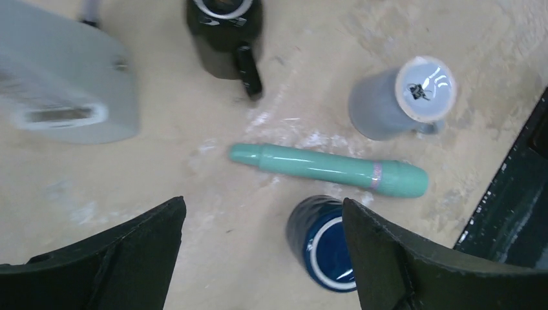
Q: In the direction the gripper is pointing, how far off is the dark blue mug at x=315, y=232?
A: Approximately 4.3 cm.
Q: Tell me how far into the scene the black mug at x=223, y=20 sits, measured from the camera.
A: Approximately 24.1 cm.
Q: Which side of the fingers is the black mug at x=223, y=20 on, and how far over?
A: Left by 3.9 cm.
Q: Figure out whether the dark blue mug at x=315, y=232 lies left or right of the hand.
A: Right.
